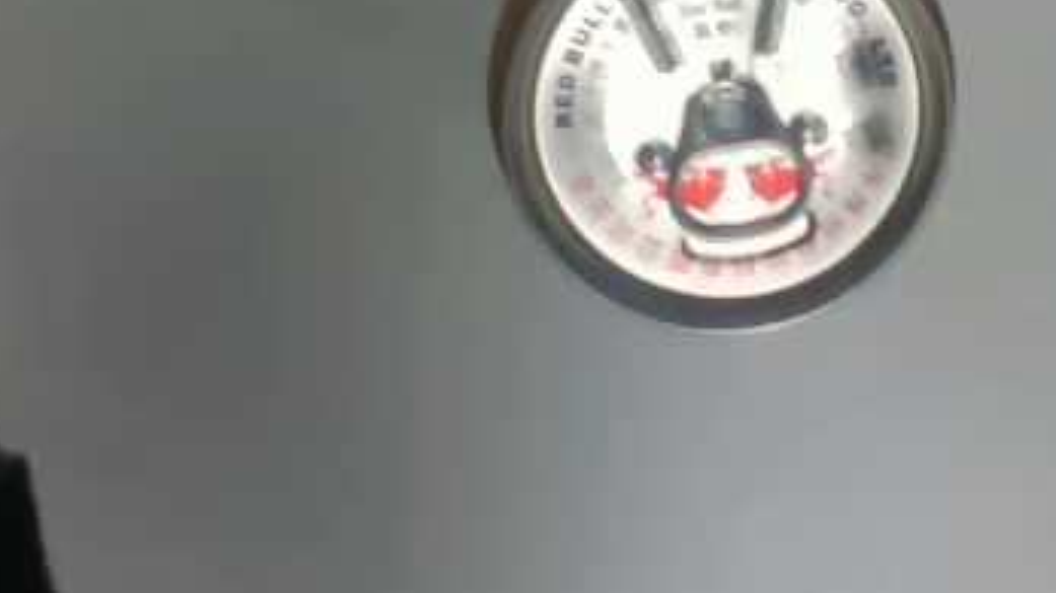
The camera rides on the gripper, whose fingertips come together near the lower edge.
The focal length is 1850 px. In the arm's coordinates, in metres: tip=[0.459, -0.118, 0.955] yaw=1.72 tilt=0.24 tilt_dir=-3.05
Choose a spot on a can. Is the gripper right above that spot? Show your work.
Can: pixel (725, 89)
Where the gripper would land: (733, 205)
Gap right in the image ≈ -0.002 m
Gap up in the image ≈ 0.015 m
Image right, in the arm's axes = (cos(yaw), sin(yaw)) = (cos(1.72), sin(1.72)) = (-0.149, 0.989)
Image up, in the arm's axes = (-sin(yaw), cos(yaw)) = (-0.989, -0.149)
Move = gap right × image right + gap up × image up = -0.002 × (-0.149, 0.989) + 0.015 × (-0.989, -0.149) = (-0.015, -0.004) m
Goal = tip + move = (0.459, -0.118) + (-0.015, -0.004) = (0.444, -0.122) m
Length of the move = √((-0.015)² + (-0.004)²) = 0.016 m
Lined up (within 0.02 m)? 0.016 < 0.02, so yes
